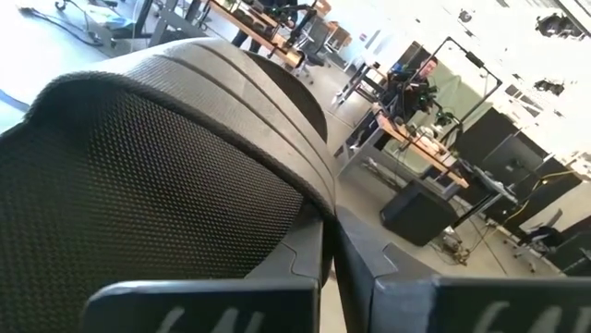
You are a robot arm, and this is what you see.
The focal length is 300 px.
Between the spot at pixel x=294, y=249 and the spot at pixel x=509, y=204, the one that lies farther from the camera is the spot at pixel x=509, y=204.
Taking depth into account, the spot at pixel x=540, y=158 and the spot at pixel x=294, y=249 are 5.0 metres apart.
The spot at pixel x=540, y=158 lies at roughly 4.0 metres from the camera.
